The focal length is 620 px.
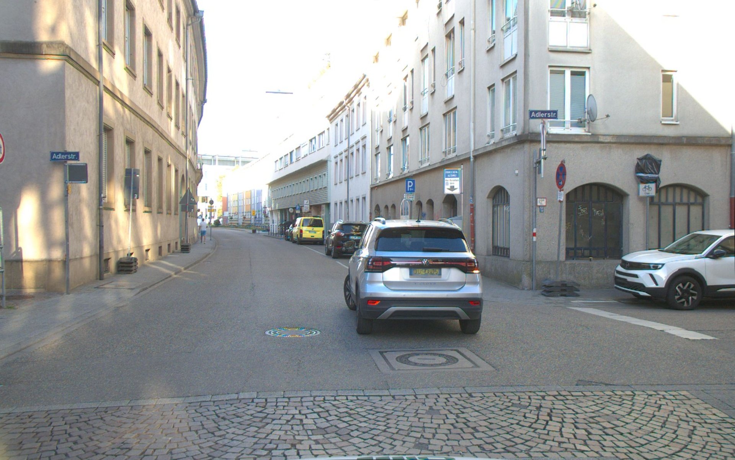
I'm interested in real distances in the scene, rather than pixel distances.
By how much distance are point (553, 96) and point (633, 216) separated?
139 inches

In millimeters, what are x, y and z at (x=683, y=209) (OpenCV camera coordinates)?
(8081, -402, 16097)

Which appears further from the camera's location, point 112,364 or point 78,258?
point 78,258

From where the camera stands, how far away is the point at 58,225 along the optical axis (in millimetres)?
13743

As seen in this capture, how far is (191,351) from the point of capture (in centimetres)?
749

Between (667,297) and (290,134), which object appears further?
(290,134)

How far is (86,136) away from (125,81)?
4655mm

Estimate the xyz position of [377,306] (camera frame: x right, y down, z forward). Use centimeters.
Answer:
(5, 98, 798)

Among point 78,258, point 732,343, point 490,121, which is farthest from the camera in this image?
point 490,121

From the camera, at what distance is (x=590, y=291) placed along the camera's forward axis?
586 inches

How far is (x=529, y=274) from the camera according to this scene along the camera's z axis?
50.0 feet

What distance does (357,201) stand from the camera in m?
41.4

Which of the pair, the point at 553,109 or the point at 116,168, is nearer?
the point at 553,109

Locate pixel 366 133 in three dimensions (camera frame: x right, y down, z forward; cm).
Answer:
(-41, -542, 3814)

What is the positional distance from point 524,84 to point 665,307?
19.8 ft

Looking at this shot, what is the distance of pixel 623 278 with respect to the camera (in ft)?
43.1

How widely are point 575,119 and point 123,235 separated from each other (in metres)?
13.5

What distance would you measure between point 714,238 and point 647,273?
64.9 inches

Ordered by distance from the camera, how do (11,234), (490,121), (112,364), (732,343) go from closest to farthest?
(112,364), (732,343), (11,234), (490,121)

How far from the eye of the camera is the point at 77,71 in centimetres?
1448

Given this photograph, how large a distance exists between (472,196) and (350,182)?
25.0 metres

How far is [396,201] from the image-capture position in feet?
98.9

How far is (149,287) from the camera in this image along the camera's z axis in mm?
15321
